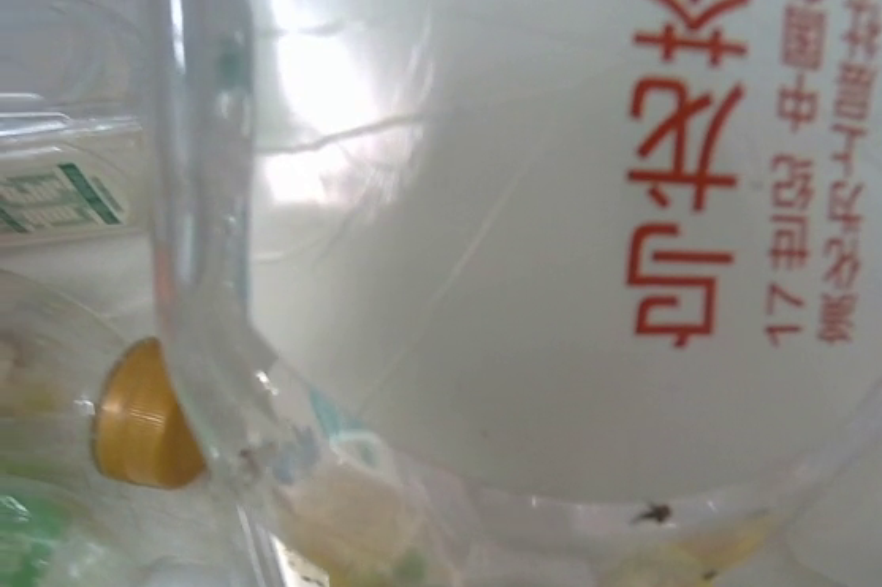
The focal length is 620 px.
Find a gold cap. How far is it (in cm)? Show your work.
Location: (143, 445)
Endpoints: (114, 368), (160, 488)
Apparent span = √((160 - 114)² + (488 - 368)²) = 129 px
Actual span ≈ 3.3 cm
Depth = focal length × actual span / apparent span = 620 × 3.3 / 129 = 15.9 cm
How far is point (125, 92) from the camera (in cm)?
19.0
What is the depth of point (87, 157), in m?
0.189
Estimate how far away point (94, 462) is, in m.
0.161
